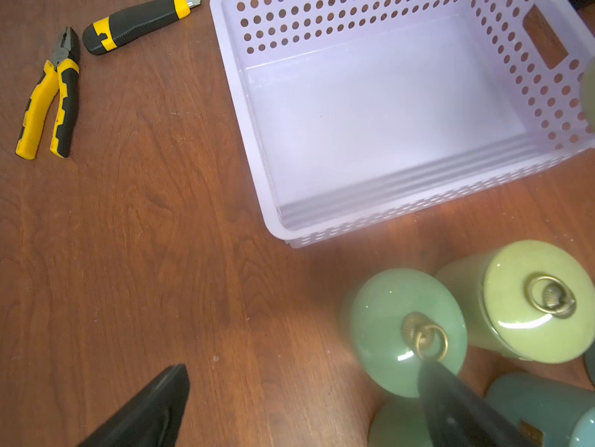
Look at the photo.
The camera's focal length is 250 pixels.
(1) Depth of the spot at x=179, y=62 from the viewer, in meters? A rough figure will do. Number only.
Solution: 0.34
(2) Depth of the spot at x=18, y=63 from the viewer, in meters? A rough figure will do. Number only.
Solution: 0.35
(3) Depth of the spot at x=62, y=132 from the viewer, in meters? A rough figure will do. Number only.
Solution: 0.30
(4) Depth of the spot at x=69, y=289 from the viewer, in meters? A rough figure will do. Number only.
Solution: 0.27
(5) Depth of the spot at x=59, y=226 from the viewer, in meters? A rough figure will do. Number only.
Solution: 0.29
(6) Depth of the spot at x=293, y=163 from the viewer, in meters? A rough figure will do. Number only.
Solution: 0.30
